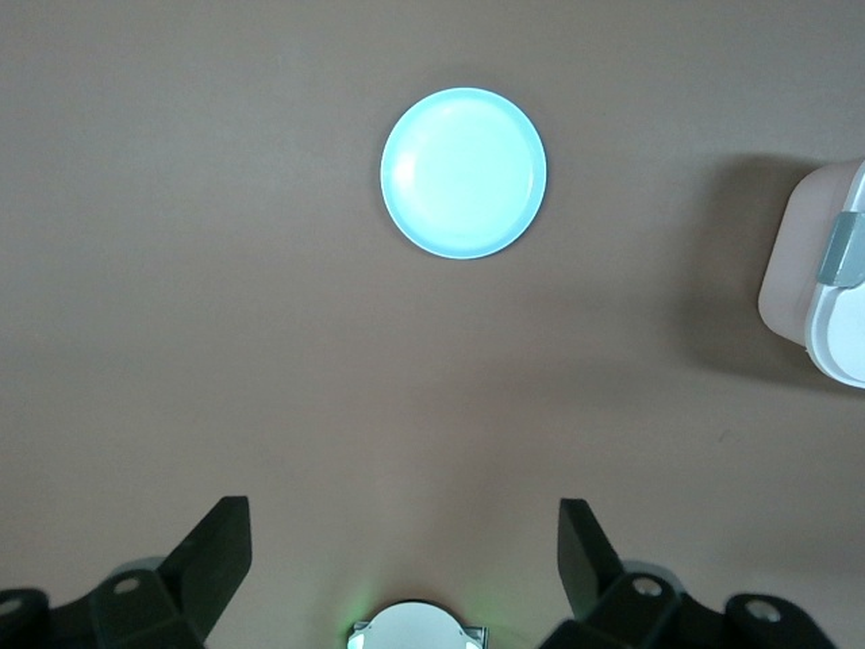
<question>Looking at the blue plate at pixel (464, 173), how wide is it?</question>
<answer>Something like 18.7 cm.</answer>
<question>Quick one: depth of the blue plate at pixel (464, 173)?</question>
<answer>It's 59.4 cm away.</answer>
